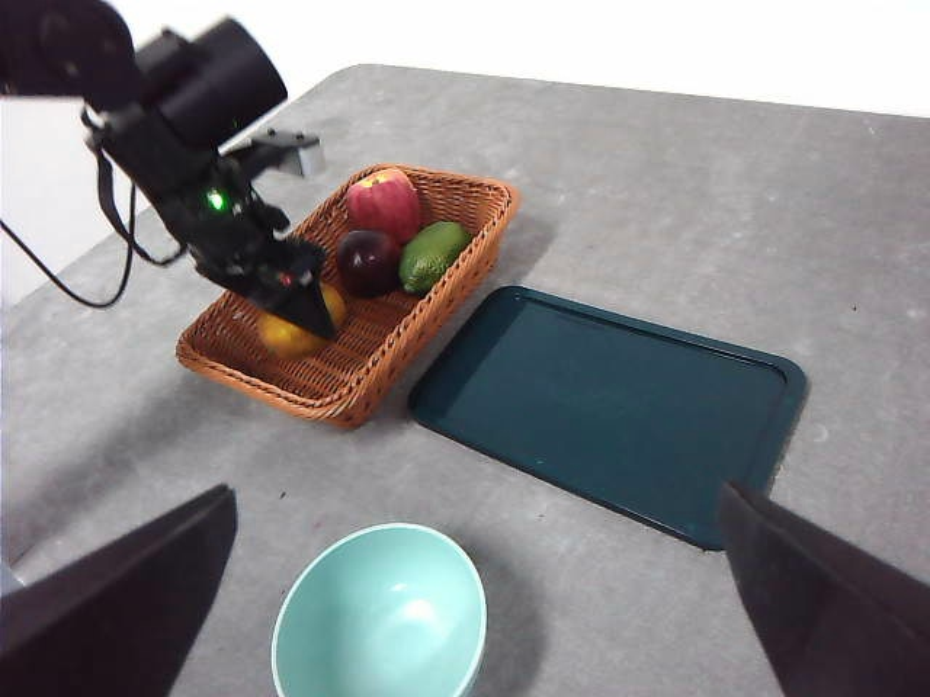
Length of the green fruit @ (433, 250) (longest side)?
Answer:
I make the green fruit @ (433, 250) about 72mm.
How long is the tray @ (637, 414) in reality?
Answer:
Looks like 265mm.
